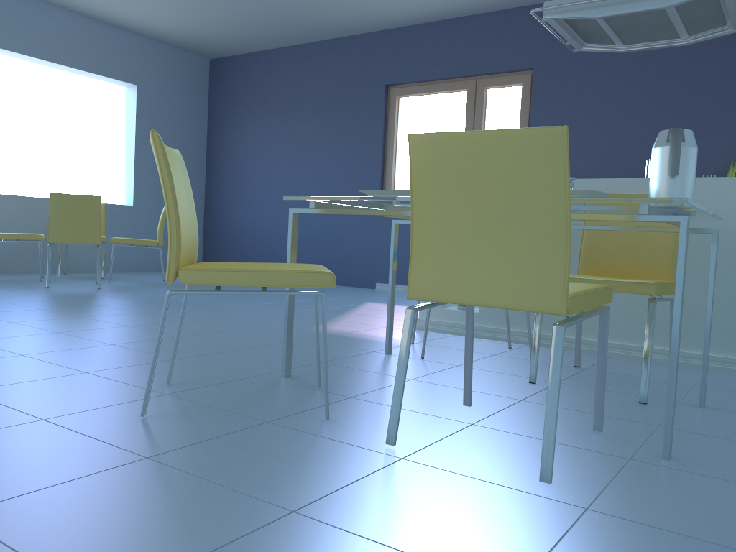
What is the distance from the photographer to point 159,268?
7.12 metres

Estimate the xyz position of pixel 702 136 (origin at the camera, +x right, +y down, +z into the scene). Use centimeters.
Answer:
(242, -101, 462)

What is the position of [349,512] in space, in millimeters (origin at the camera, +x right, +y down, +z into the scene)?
(-31, 400, 1077)

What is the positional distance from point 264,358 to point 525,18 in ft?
13.8

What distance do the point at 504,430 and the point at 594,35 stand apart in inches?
98.0

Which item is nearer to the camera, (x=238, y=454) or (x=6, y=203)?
(x=238, y=454)

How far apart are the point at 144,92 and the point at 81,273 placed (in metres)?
2.04

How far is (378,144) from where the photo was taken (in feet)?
20.3

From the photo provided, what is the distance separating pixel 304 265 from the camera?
1850mm

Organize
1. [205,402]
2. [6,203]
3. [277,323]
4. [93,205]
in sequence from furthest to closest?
[6,203], [93,205], [277,323], [205,402]

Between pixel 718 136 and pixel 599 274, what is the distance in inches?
112

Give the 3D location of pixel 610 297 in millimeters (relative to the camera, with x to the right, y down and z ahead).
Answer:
(603, 53, 1584)

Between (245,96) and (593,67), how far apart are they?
3.83 m

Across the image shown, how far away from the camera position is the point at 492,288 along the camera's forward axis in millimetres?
1331

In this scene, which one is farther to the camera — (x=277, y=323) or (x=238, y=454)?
(x=277, y=323)

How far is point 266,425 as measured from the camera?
1.55 meters

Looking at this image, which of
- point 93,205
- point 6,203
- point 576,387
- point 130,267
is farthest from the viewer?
point 130,267

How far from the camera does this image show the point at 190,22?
621 centimetres

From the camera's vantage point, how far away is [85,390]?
179 centimetres

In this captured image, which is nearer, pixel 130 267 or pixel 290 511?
pixel 290 511

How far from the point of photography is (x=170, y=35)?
6656 mm

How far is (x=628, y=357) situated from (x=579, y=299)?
1663 millimetres

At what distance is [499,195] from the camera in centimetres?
130
